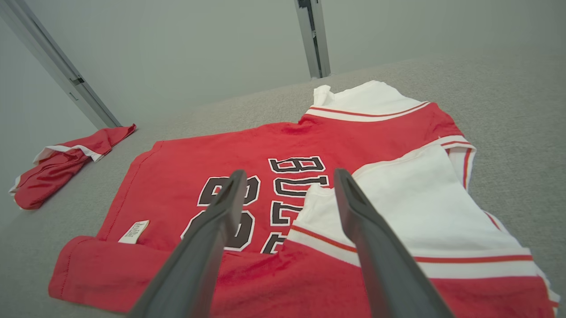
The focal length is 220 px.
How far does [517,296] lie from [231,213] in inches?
7.01

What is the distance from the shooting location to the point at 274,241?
0.207 meters

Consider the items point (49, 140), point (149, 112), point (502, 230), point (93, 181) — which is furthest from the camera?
point (149, 112)

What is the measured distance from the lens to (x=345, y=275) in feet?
0.536

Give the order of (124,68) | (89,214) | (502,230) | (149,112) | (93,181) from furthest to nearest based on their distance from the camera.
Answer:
1. (149,112)
2. (124,68)
3. (93,181)
4. (89,214)
5. (502,230)

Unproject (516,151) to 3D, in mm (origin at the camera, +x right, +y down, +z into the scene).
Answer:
(222, -7, 202)

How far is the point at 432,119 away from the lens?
0.240 m

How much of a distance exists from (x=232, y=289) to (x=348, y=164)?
16.3 centimetres

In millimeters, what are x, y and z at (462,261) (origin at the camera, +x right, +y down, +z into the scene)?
(120, 69, 144)

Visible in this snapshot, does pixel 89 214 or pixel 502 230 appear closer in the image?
pixel 502 230

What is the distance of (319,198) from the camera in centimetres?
20.1

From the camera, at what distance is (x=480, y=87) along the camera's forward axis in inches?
11.40

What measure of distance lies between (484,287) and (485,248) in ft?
0.078

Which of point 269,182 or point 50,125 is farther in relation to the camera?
point 50,125

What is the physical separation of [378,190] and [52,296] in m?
0.359

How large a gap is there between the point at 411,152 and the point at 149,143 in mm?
453

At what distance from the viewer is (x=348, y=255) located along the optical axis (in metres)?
0.165

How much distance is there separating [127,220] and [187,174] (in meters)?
0.093

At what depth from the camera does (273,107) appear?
1.315 ft

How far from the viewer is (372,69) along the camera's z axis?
1.418 ft

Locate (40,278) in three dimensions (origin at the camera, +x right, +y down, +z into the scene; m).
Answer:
(-0.321, 0.159, 0.269)

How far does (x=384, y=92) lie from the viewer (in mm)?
330

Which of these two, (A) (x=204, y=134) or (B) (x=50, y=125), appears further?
(B) (x=50, y=125)
